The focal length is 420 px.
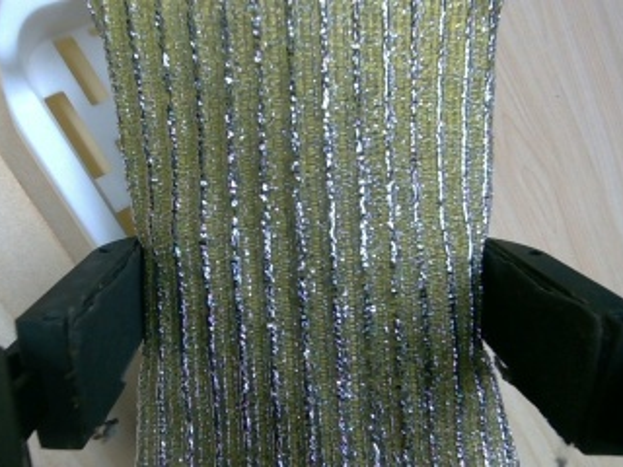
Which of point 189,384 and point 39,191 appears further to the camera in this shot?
point 39,191

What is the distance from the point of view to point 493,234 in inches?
7.50

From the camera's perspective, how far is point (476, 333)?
8.4 cm

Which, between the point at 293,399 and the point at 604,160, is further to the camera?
the point at 604,160

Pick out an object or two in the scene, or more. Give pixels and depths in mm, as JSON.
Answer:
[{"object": "sponge", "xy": [300, 195], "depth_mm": 76}]

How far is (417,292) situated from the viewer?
0.08 m

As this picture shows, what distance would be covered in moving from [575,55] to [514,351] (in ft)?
0.70

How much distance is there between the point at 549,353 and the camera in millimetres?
73

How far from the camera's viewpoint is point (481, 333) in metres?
0.09

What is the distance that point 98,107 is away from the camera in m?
0.10

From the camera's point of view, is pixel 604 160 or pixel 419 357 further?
pixel 604 160

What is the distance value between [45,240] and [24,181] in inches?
0.63

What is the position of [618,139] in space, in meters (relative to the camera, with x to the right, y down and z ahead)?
(0.168, -0.052, 0.247)

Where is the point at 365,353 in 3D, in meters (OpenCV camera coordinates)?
(0.010, 0.023, 0.081)

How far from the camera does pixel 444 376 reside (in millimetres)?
83

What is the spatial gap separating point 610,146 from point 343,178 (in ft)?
0.76

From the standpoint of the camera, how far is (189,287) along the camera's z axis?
3.08 inches

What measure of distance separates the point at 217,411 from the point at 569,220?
205 millimetres
